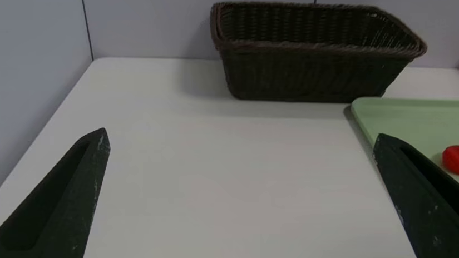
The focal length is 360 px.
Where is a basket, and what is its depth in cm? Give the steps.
Pixel: (306, 52)
Endpoints: (217, 49), (418, 56)
Size in the image = sqrt((418 - 217)^2 + (56 - 49)^2) = 201 px
Physical size: about 26.1 cm
Distance from the camera = focal length * physical size / size in the image = 360 * 26.1 / 201 = 46.7 cm
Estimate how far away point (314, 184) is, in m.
0.391
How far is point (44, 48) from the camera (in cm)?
49.4
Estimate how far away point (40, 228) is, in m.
0.080
